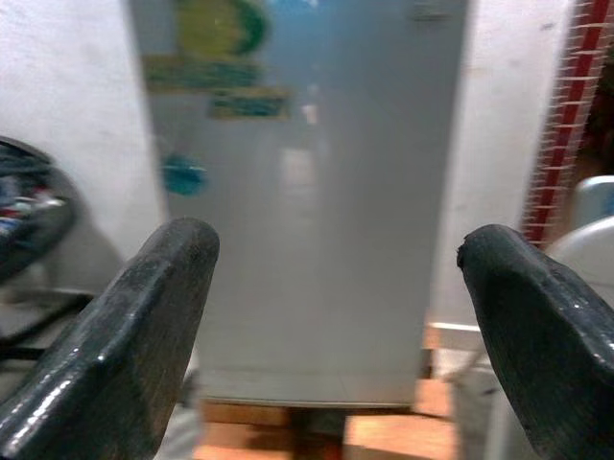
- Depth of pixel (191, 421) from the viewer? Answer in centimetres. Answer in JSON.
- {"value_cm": 94.5}
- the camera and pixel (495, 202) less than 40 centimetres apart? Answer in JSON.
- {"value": false}
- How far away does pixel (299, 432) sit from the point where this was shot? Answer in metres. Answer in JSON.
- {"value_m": 0.875}
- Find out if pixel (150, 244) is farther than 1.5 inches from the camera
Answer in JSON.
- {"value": true}
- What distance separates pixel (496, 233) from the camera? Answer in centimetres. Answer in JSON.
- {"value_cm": 9.3}
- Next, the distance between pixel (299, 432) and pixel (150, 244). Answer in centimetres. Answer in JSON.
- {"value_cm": 92.0}
